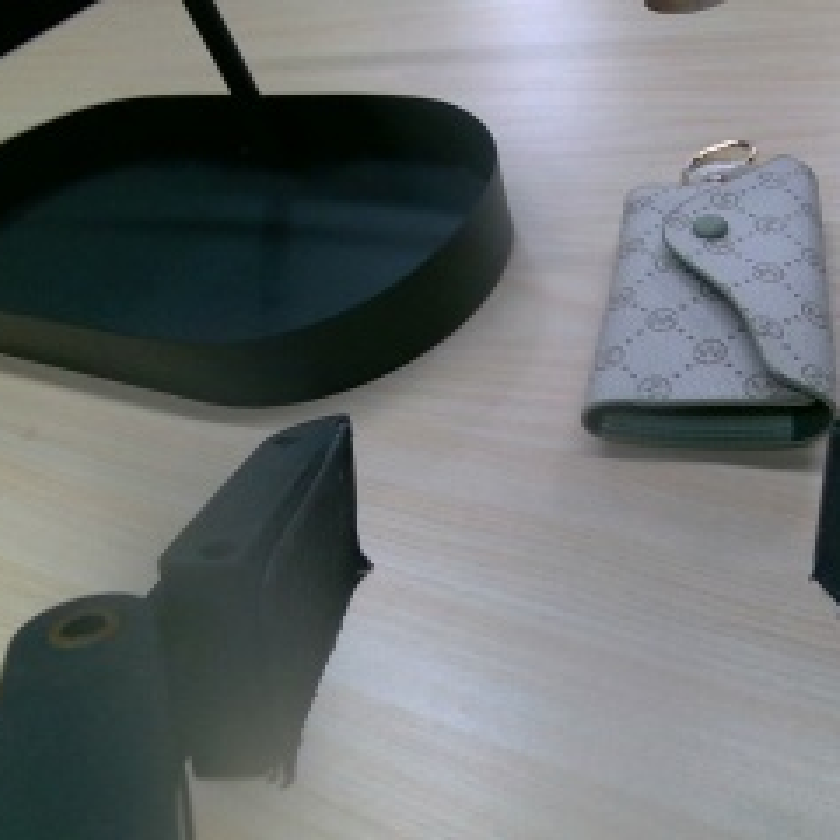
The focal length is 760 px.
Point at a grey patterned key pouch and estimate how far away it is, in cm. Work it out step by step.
Position in the image: (715, 362)
Edges: (610, 302), (827, 302)
Size in the image = 827 - 610 = 217 px
Actual size ≈ 5.9 cm
Distance from the camera = focal length * actual size / size in the image = 760 * 5.9 / 217 = 20.7 cm
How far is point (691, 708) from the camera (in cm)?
16.1
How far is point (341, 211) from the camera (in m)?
0.322
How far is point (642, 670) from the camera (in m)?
0.169
